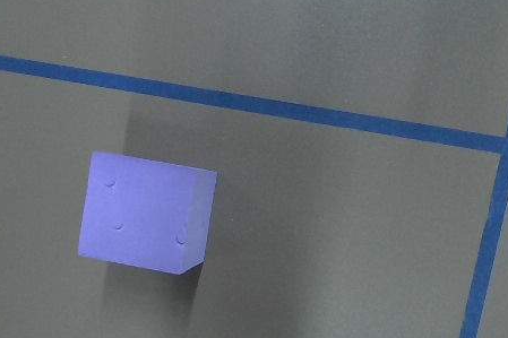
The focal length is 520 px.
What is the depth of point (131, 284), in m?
0.355
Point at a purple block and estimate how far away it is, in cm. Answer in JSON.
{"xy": [146, 227], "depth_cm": 28.8}
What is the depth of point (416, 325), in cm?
32.8
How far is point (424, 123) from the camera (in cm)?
32.0
